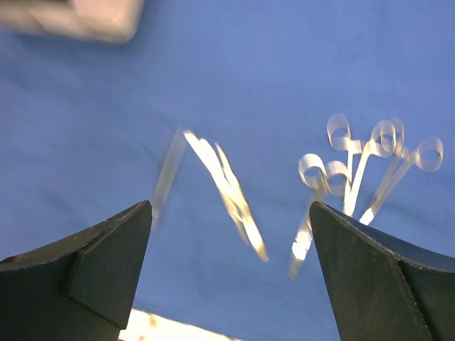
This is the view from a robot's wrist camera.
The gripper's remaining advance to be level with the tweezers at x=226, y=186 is 11.9 cm.
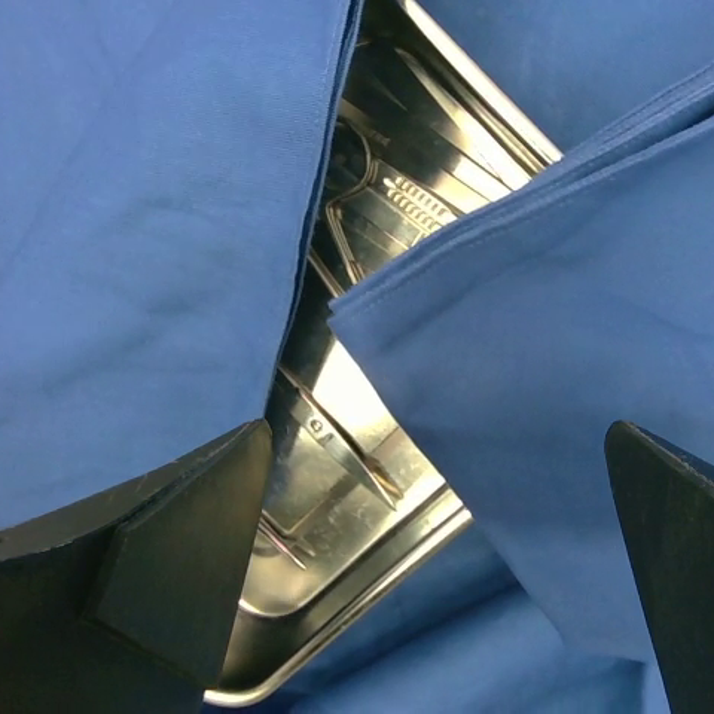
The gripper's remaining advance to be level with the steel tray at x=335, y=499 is 3.4 cm.
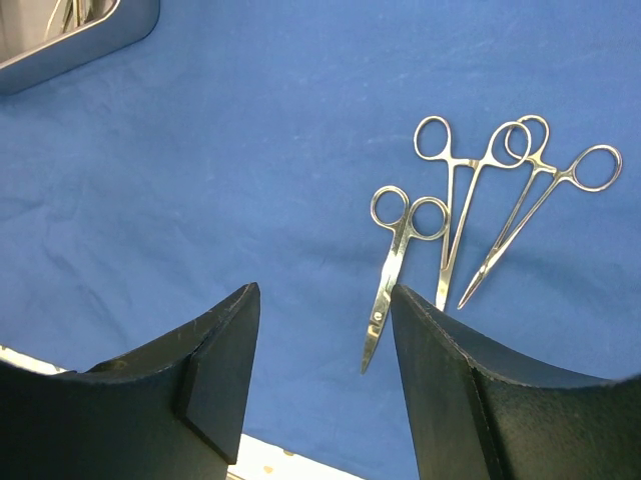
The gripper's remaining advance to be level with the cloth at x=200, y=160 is 17.5 cm.
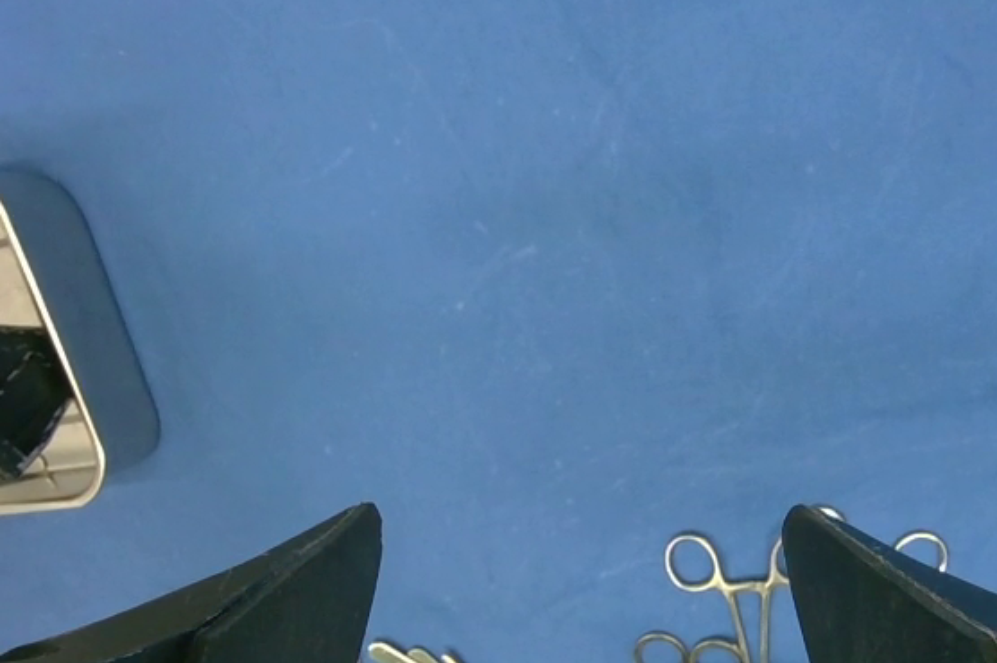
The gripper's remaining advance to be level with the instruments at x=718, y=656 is 5.1 cm.
